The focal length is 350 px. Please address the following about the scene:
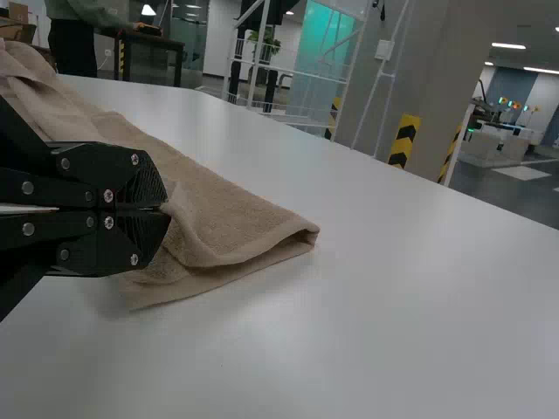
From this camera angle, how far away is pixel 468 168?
18.356 ft

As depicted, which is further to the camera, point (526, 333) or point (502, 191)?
point (502, 191)

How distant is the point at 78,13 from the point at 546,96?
32.930ft

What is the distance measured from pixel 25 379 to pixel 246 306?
0.110 meters

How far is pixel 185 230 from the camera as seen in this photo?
0.762ft

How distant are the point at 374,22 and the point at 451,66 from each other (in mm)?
600

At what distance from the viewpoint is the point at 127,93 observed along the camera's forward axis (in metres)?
0.824

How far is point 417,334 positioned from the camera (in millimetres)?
216

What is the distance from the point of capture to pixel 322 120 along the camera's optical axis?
269.7cm

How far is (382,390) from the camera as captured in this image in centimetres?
17.2

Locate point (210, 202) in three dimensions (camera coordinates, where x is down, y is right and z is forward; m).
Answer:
(-0.005, -0.065, 0.308)

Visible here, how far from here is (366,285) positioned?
0.848 feet

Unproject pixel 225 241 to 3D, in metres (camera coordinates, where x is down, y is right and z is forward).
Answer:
(0.025, -0.043, 0.256)

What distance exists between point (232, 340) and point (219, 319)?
0.055 ft

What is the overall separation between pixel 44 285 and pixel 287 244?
6.50 inches

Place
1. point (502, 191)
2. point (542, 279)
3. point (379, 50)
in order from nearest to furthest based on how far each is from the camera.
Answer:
point (542, 279) < point (379, 50) < point (502, 191)

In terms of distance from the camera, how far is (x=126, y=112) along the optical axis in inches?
25.31

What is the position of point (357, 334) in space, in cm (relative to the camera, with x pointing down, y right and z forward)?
(7.7, 4.5, 20.7)

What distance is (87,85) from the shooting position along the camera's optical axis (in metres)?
0.820

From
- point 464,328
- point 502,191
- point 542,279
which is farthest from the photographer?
point 502,191

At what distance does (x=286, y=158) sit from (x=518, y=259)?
339 millimetres

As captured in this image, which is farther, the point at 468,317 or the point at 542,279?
the point at 542,279
